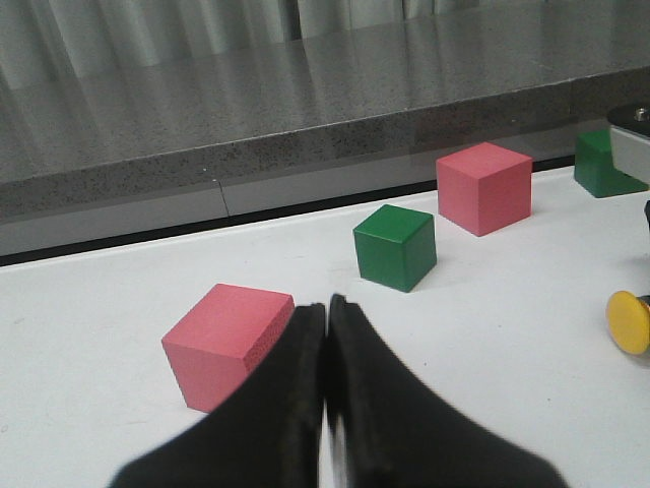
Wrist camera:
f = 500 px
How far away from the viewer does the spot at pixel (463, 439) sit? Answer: Its depth is about 6 cm.
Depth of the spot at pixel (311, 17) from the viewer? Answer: Roughly 107 cm.
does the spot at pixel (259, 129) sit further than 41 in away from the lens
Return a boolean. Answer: False
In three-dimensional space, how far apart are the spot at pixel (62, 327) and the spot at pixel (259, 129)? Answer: Straight line: 26 cm.
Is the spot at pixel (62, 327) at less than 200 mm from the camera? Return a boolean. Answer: False
